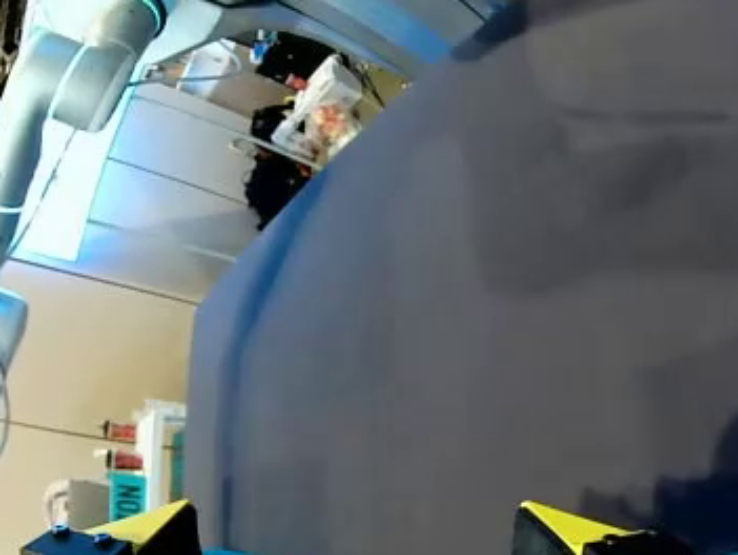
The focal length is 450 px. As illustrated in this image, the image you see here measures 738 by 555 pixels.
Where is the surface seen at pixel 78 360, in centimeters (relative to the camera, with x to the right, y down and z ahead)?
(-148.6, 37.5, 190.0)

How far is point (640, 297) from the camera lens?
0.955 ft

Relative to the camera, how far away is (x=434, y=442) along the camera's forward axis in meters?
0.408

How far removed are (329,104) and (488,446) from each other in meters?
2.421

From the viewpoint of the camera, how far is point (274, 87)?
305.0cm

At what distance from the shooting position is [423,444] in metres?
0.418

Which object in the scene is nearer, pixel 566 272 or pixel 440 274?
pixel 566 272

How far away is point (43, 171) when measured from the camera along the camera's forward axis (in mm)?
1593

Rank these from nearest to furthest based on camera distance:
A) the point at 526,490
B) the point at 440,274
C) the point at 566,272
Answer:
the point at 526,490 < the point at 566,272 < the point at 440,274

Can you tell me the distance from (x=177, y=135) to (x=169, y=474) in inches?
82.26

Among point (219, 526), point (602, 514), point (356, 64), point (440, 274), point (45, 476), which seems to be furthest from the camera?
point (356, 64)

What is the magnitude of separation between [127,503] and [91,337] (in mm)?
932

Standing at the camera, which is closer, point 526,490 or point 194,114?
point 526,490

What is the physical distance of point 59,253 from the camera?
1.712 meters

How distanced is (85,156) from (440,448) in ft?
6.745

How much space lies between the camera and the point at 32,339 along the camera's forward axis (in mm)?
1762

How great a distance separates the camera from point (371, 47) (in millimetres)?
905

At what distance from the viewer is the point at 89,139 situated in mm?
1718

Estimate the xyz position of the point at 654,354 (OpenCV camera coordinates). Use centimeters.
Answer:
(20.6, 4.7, 26.9)

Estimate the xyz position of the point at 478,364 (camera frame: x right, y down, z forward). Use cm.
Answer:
(10.2, 7.9, 39.7)

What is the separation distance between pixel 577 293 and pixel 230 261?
246.9cm

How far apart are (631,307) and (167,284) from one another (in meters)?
2.396

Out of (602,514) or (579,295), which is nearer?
(602,514)
